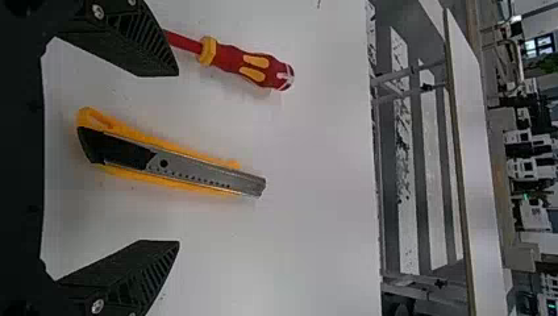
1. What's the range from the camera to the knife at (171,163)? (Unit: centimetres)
About 20 cm from the camera.
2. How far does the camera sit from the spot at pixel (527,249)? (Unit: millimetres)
Looks like 5260 mm.
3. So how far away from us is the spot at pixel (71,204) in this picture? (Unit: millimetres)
The camera is 172 mm from the spot at pixel (71,204).
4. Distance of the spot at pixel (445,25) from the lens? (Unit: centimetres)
Around 106 cm.
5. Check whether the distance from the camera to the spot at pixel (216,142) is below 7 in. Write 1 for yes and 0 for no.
0
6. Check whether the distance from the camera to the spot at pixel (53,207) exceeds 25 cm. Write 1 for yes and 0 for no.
0
